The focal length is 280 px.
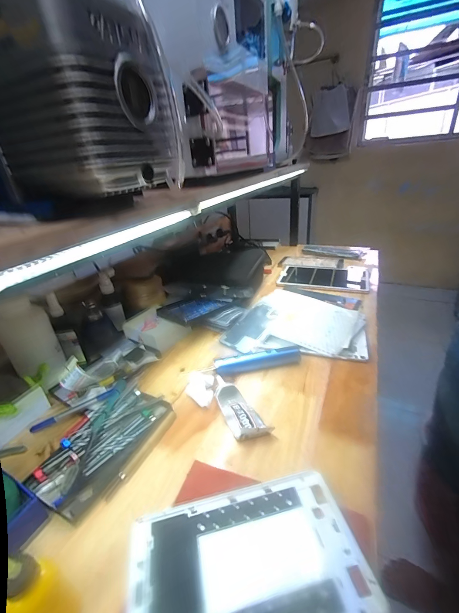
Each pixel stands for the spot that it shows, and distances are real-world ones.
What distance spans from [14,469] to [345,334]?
55.4cm

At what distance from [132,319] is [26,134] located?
0.414m

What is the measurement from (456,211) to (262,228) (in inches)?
43.17

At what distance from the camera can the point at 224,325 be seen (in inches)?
23.38

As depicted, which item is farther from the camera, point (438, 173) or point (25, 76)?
point (438, 173)

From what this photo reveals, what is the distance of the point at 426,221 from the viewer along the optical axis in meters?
1.636

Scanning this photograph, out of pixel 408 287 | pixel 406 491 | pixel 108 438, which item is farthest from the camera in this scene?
pixel 408 287

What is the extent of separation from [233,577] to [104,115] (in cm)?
38.8

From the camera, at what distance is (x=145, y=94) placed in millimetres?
236

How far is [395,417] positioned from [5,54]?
180.4cm

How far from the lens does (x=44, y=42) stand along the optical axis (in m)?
0.178

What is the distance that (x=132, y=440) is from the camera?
1.222ft

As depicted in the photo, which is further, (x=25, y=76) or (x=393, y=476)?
(x=393, y=476)

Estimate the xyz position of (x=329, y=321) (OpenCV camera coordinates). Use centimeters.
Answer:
(20.9, 3.1, 58.7)

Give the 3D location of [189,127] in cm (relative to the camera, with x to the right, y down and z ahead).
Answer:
(-5.9, -26.6, 41.7)

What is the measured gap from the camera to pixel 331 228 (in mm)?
1856

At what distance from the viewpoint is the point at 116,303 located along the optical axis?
60.1 centimetres

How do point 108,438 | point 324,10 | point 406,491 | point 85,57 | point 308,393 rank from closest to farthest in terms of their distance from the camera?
point 85,57 < point 108,438 < point 308,393 < point 406,491 < point 324,10

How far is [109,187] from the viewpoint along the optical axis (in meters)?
0.233

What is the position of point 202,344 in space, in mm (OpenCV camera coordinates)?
(-57, 78, 583)

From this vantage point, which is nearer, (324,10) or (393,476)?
(393,476)

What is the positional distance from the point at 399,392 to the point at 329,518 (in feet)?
5.338

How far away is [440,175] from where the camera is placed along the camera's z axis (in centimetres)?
157.6
